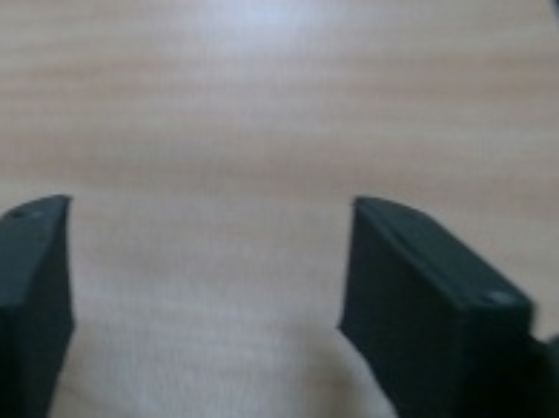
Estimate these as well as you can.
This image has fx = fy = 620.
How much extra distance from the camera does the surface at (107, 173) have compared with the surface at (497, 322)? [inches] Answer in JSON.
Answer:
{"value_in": 2.3}
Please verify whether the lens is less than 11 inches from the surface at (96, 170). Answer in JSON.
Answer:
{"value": true}
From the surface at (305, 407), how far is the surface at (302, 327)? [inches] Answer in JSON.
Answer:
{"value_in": 0.6}
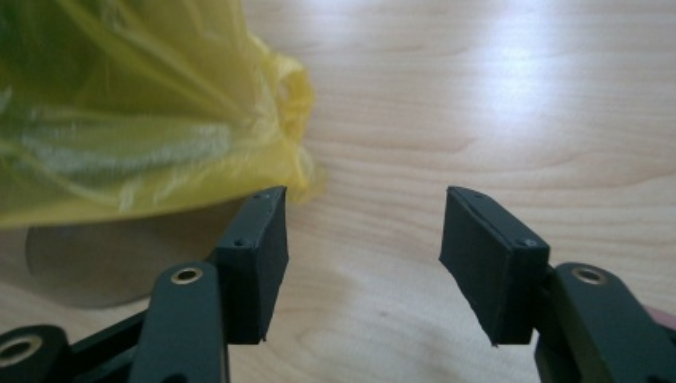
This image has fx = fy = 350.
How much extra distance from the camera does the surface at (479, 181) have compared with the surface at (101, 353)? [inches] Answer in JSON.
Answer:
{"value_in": 4.6}
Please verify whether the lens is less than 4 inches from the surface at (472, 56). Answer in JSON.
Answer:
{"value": false}
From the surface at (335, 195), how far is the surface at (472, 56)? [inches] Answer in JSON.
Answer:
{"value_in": 6.0}
